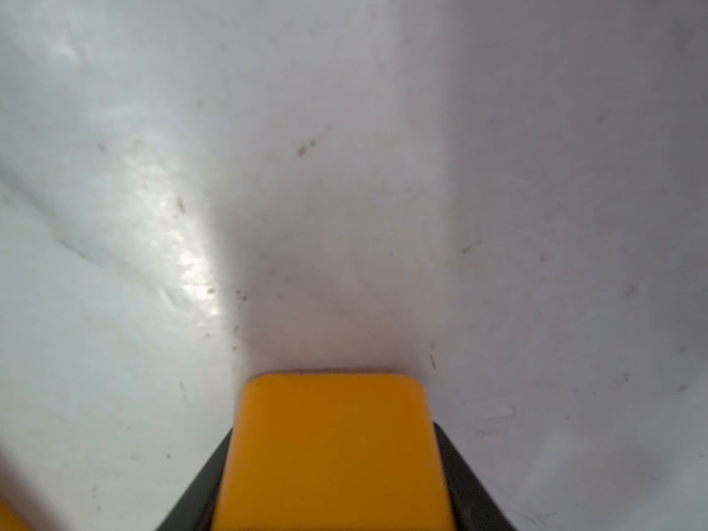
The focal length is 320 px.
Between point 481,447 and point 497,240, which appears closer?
point 497,240

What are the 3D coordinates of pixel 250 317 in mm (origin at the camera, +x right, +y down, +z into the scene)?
(-23, 11, 71)

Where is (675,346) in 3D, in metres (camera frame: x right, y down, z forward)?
(0.091, 0.021, 0.096)

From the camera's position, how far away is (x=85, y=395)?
7.8 centimetres

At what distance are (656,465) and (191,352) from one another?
7.31 inches

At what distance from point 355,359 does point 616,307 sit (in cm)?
6.7

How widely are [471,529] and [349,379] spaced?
0.119 feet

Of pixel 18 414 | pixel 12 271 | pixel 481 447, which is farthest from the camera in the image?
pixel 481 447

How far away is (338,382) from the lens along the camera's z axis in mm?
79

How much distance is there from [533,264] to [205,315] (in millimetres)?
73

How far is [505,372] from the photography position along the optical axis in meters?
0.093

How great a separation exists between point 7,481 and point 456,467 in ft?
0.437

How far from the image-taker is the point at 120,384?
0.077 meters

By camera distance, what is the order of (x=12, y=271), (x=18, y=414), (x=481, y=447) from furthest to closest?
(x=481, y=447) > (x=18, y=414) > (x=12, y=271)

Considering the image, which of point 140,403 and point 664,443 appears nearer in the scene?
point 140,403

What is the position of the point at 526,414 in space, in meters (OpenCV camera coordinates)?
(0.055, 0.045, 0.106)

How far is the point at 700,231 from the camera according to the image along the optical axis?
0.243 ft

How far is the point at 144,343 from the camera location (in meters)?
0.071

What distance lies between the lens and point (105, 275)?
0.198ft

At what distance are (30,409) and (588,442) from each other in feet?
0.578

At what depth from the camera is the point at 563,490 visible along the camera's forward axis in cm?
14.3

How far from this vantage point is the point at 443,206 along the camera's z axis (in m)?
0.062

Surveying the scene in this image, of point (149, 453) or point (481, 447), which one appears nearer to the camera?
point (149, 453)
